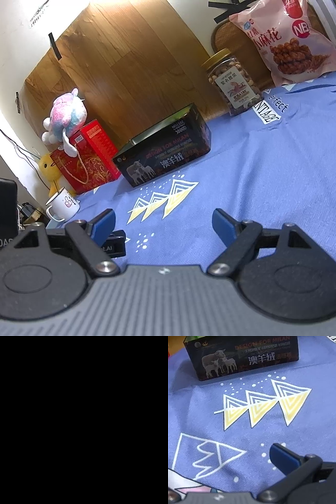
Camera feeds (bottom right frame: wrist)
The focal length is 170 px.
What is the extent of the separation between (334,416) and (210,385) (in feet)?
0.670

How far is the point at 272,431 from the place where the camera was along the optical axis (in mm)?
207

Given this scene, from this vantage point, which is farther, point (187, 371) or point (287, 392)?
point (187, 371)

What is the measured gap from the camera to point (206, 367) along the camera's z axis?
28.3 cm

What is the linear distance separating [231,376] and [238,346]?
0.184 ft

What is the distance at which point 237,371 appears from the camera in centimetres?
29.9

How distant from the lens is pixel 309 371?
27.0cm

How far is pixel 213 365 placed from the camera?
0.930ft

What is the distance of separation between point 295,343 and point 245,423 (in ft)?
0.573

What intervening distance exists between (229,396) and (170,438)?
11.1 cm

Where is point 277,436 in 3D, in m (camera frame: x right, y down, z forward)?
(0.031, 0.019, 0.201)

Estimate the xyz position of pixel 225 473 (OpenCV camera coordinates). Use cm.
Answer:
(-2.7, 5.9, 17.7)

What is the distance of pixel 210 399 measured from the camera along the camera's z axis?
0.851 feet

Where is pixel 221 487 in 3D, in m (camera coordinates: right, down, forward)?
(-0.030, 0.072, 0.167)

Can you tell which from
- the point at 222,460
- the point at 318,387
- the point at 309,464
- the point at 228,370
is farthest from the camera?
the point at 228,370

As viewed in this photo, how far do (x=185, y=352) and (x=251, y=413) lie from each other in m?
0.293

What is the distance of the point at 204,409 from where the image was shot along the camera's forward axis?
247 millimetres

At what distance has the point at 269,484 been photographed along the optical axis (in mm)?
164

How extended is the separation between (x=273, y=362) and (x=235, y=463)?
0.652ft

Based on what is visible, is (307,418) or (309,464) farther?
(307,418)

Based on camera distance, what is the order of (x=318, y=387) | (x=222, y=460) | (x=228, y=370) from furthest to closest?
(x=228, y=370) > (x=318, y=387) > (x=222, y=460)

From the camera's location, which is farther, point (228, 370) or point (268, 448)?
point (228, 370)

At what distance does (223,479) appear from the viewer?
17.3 cm
